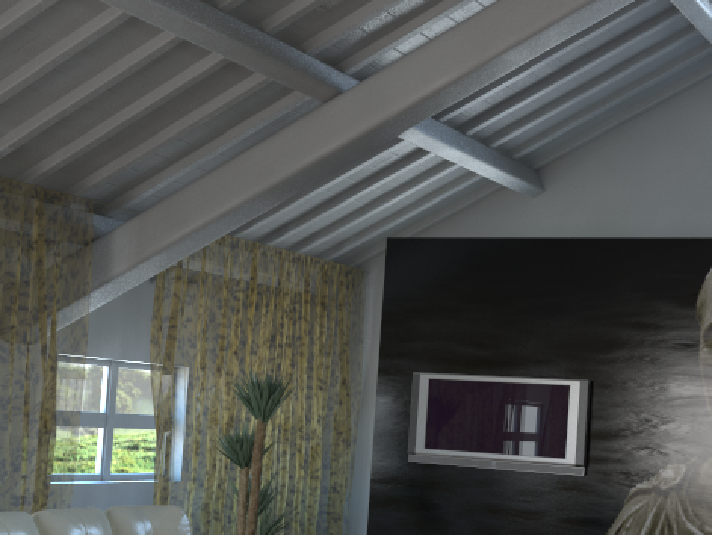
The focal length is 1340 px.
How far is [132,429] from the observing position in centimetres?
1078

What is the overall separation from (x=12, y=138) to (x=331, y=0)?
6.55 ft

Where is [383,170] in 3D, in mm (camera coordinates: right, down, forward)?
(213, -735, 10284)

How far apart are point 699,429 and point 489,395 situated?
1.51 metres

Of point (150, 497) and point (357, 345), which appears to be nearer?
point (150, 497)

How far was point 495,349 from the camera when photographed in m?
9.29

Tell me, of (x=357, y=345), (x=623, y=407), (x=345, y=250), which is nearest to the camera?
(x=623, y=407)

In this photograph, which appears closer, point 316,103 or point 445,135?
point 316,103

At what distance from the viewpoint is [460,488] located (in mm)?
9289

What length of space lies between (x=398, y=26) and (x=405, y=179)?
7.82 feet

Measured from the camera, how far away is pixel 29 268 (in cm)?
1352

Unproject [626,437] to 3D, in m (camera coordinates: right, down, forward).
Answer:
(1.79, 1.12, 8.72)

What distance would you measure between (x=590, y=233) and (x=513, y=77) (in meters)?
1.97

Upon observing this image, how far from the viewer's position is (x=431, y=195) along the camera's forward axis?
36.2 feet

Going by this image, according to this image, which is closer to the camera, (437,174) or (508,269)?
(508,269)

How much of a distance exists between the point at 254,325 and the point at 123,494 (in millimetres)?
7021

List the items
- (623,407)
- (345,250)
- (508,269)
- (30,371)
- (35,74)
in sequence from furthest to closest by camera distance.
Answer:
1. (30,371)
2. (345,250)
3. (508,269)
4. (623,407)
5. (35,74)

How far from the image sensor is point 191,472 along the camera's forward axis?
582 inches

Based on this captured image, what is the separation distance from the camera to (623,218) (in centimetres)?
1070

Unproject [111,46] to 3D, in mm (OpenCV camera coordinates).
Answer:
(-1307, -1188, 7574)

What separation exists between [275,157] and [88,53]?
4.54 ft

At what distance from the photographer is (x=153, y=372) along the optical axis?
57.6 feet

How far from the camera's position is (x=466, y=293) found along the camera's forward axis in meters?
9.47
